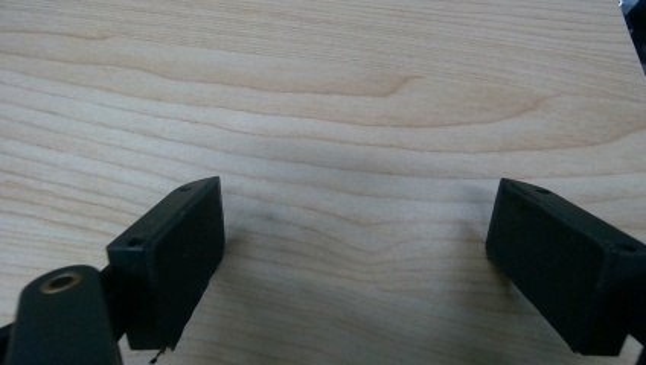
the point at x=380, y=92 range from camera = 131 millimeters
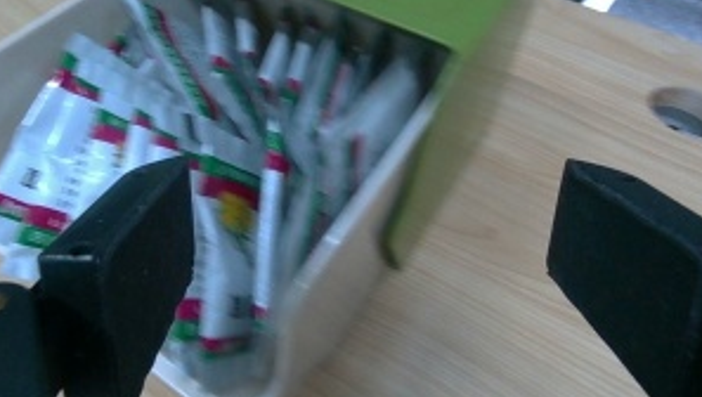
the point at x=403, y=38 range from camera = 191 millimeters
